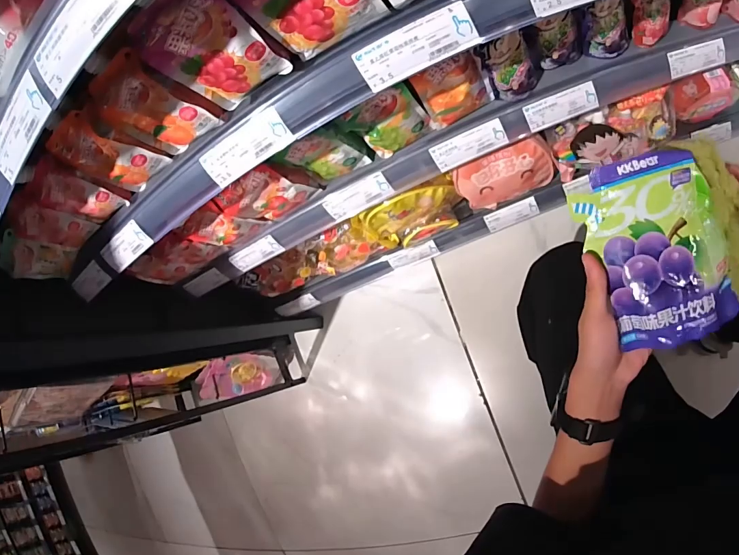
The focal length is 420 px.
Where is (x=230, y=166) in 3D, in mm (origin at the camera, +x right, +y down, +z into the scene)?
(-137, -103, 378)

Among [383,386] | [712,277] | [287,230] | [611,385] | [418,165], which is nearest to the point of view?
[712,277]

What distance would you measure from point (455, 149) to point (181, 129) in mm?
333

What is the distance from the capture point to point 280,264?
0.804m

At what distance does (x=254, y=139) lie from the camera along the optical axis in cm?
36.0

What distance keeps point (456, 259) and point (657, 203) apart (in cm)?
63.8

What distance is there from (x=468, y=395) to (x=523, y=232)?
15.10 inches

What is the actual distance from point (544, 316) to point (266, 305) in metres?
0.597

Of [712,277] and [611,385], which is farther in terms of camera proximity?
[611,385]

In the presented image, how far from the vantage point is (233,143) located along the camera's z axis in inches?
14.35

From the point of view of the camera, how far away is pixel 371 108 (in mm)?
438

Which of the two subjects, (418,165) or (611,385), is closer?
(611,385)

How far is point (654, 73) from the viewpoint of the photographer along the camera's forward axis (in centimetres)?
40.0

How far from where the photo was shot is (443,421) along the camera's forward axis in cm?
92.6

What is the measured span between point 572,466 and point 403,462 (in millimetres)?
662

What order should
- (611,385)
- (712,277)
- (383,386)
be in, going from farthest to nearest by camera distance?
(383,386) → (611,385) → (712,277)

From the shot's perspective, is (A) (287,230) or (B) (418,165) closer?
(B) (418,165)

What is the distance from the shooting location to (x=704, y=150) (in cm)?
26.7

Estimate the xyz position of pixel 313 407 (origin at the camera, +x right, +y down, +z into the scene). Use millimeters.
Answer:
(-159, 340, 1076)

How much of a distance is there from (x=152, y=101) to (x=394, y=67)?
21.4 centimetres

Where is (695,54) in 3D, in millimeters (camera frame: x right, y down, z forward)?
(405, -298, 365)

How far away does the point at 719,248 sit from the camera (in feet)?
0.874

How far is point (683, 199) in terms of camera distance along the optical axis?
272mm
